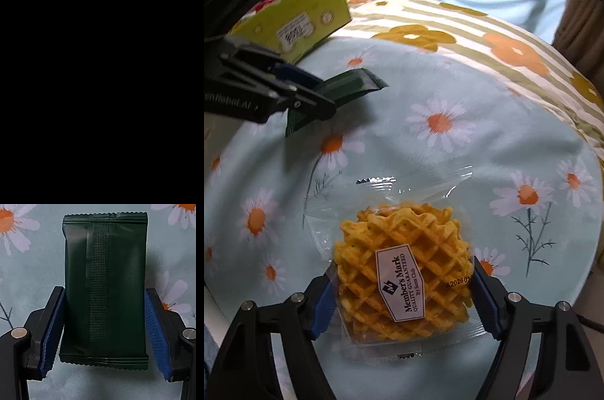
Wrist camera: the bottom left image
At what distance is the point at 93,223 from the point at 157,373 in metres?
0.118

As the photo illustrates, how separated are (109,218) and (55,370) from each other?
0.108m

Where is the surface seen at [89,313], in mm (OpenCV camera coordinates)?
(-5, 6, 119)

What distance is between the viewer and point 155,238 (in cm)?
15.2

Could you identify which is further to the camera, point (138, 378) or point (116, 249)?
point (138, 378)

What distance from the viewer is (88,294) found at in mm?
118

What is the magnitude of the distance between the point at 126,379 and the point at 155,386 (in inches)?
0.97

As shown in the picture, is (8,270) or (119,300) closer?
(119,300)

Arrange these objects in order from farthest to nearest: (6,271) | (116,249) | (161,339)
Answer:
(6,271) → (116,249) → (161,339)

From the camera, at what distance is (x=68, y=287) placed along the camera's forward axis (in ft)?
0.391

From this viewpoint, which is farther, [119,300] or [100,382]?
[100,382]

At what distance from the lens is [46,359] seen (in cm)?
8.1

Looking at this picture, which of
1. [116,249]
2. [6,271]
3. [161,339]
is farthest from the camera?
[6,271]

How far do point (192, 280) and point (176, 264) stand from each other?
20mm

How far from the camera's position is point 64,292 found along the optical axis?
12.0cm

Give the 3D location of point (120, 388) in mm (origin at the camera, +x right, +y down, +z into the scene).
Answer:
(16, 65, 150)

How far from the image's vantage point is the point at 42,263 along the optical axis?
0.469ft

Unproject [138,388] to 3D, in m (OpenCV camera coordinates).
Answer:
(0.028, 0.067, 0.152)

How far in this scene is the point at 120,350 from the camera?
12.1 centimetres

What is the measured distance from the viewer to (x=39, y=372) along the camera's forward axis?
75mm

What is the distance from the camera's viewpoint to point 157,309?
101 mm

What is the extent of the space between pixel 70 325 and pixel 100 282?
2.9 cm
